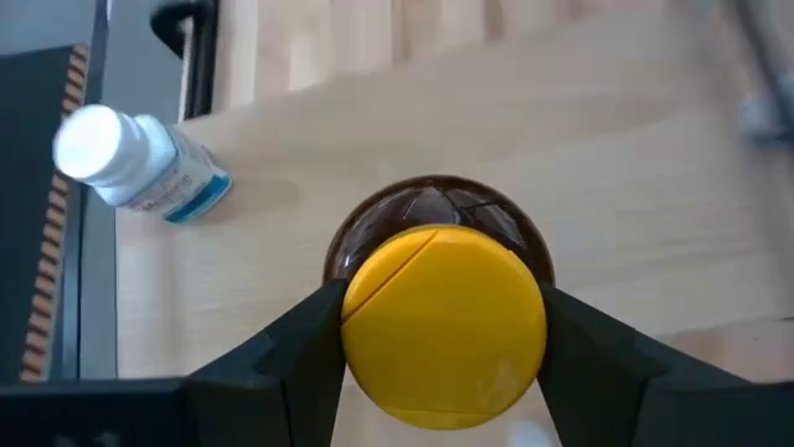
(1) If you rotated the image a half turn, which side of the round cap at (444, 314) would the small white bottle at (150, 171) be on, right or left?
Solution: Right.
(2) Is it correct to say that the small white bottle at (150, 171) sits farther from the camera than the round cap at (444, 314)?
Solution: Yes.
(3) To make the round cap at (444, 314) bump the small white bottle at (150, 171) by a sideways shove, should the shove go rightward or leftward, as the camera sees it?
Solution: Leftward.
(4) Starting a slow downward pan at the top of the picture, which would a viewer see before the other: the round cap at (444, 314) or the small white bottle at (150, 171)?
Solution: The small white bottle.
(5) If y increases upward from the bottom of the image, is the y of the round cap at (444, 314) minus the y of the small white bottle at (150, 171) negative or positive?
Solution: Negative.
